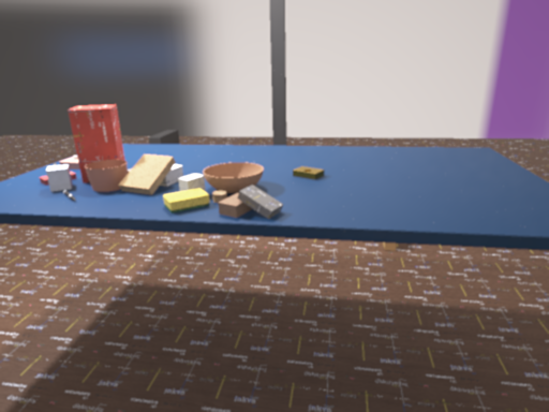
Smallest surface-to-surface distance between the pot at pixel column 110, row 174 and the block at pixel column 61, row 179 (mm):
52
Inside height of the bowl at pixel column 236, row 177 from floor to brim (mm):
50
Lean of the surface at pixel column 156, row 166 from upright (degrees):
62
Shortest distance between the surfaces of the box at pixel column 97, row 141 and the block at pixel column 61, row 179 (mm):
28
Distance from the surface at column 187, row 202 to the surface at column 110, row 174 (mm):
293
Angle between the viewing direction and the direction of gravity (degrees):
70
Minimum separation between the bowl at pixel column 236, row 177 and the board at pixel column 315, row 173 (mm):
122
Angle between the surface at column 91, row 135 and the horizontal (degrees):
90
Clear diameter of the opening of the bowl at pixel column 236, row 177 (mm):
160
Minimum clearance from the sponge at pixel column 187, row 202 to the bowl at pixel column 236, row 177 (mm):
37
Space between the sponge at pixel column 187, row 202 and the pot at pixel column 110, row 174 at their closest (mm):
217
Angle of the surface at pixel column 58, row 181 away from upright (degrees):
0
